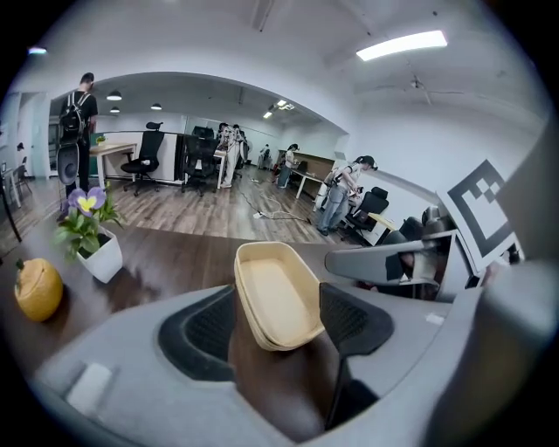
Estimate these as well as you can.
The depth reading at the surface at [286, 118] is 4.72 metres.
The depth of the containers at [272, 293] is 0.22 metres.
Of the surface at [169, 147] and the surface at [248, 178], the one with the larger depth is the surface at [248, 178].
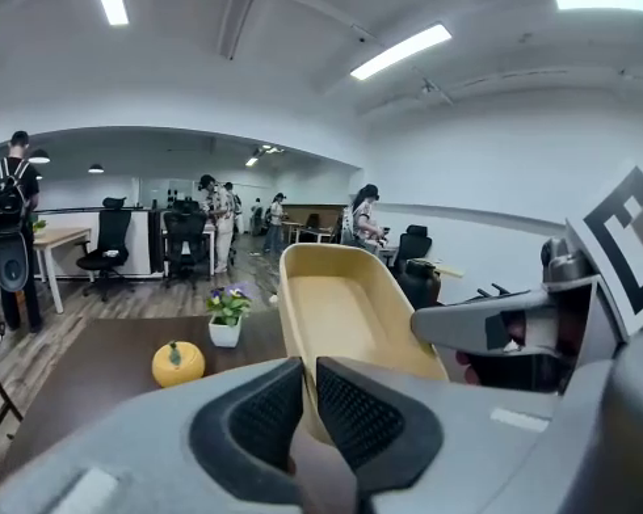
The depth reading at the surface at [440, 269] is 1.87 metres.
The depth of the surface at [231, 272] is 3.09 metres.
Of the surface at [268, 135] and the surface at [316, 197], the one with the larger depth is the surface at [316, 197].
